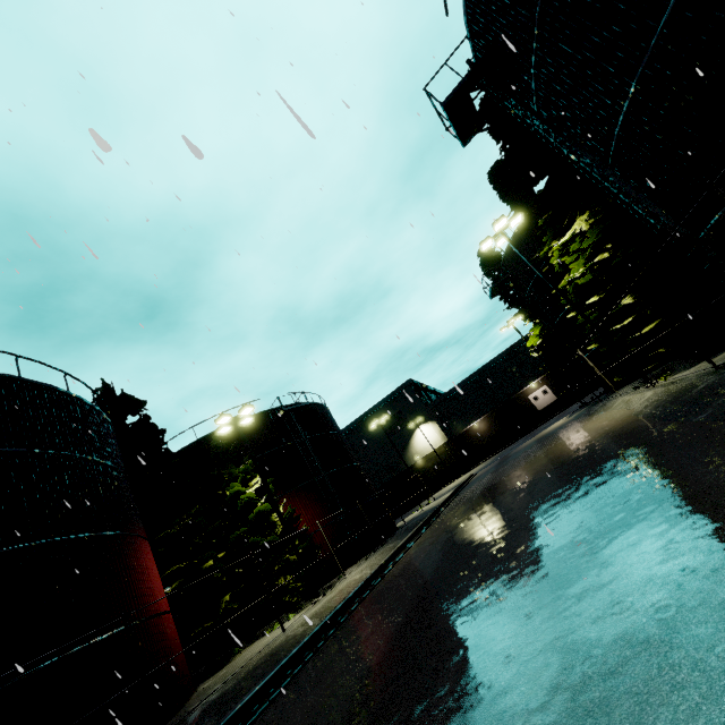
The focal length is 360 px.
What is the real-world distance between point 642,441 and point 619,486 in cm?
267

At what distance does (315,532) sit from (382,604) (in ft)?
52.9

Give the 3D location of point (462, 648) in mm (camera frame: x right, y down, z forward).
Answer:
(1167, 3329, 4219)

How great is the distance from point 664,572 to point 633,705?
1.47 meters

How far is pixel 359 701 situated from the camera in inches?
180

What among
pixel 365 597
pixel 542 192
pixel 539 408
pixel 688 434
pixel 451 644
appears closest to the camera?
pixel 451 644

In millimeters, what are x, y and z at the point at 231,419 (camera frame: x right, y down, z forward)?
(-7162, 3132, 19844)

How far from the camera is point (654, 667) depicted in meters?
2.38

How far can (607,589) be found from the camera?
3531 mm

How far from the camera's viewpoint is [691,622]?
2533 millimetres

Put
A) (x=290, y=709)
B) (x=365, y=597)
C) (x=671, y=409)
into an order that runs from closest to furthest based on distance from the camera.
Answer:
(x=290, y=709), (x=671, y=409), (x=365, y=597)

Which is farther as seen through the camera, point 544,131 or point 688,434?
point 544,131

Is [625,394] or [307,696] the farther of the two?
[625,394]

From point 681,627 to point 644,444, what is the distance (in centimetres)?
641

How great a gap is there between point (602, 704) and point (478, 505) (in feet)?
42.7

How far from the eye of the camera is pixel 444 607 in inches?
231

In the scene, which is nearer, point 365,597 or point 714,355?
point 365,597

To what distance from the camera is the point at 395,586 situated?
32.1ft

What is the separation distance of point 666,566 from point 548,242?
1900 cm

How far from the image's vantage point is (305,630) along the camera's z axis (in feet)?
39.7

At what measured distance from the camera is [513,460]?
80.5 ft

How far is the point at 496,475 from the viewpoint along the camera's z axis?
2209cm

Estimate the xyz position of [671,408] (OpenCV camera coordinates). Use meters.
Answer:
(7.87, 1.17, 9.24)
